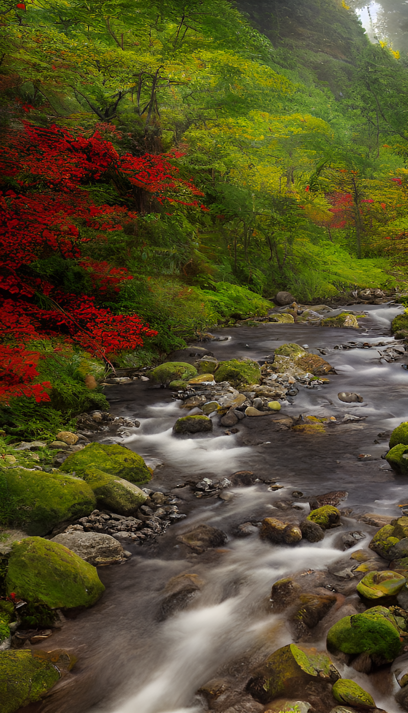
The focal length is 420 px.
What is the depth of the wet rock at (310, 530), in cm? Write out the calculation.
Opposite edges: (301, 531), (323, 531)
Actual span ≈ 23.2 cm
Span in the image = 323 − 301 = 22 px
Distance = focal length × actual span / span in the image = 420 × 23.2 / 22 = 442.9 cm
